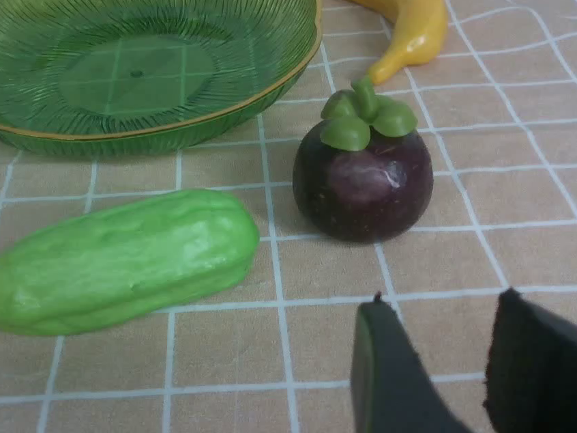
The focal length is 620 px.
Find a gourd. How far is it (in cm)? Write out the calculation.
Position in the image: (132, 259)
Edge pixels: (94, 211), (126, 321)
Apparent size = √((126 − 94)² + (321 − 211)²) = 115 px
True size ≈ 4.7 cm
Distance = focal length × true size / apparent size = 620 × 4.7 / 115 = 25.3 cm
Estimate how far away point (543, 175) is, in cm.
31.7
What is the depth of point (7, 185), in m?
0.349
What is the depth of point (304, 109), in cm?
38.0
